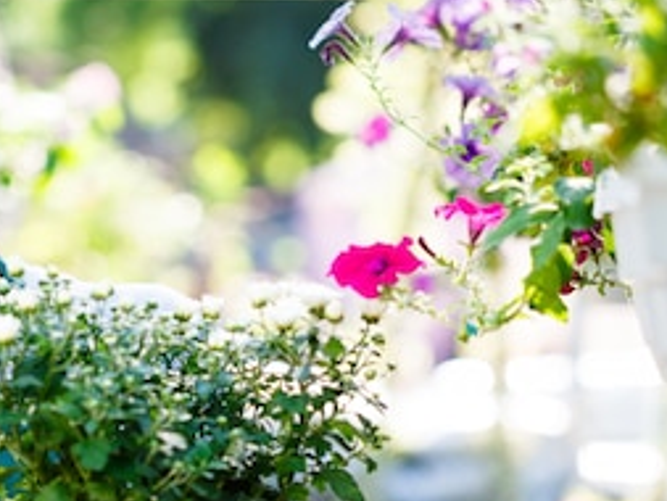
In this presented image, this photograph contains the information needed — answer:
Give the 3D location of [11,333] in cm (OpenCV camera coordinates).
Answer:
(-24, 6, 169)

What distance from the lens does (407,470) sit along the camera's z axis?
33.8 ft

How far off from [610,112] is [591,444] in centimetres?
1040

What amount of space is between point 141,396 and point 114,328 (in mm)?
70

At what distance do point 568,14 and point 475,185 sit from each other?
0.50 m

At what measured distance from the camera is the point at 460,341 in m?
1.80

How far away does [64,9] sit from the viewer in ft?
53.9

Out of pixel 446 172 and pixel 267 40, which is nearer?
pixel 446 172

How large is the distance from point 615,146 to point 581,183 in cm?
30

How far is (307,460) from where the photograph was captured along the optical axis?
1810 millimetres

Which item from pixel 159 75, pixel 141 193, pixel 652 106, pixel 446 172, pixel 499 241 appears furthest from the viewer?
pixel 159 75

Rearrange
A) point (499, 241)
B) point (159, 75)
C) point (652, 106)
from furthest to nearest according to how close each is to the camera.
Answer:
point (159, 75), point (499, 241), point (652, 106)

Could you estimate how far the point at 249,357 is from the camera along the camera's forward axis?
5.92 ft

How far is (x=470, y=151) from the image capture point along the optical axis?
1824mm

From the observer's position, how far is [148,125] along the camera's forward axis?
69.3ft

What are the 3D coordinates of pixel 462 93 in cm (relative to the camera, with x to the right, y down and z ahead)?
(10, -12, 173)

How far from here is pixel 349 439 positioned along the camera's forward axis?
5.96 ft

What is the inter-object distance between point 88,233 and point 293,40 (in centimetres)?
1044

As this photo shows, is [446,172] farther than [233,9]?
No

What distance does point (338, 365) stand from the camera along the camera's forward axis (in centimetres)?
183

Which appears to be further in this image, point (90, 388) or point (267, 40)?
point (267, 40)

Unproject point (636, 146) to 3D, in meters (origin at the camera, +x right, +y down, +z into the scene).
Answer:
(0.17, -0.06, 1.28)

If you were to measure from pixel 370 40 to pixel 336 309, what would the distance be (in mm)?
322
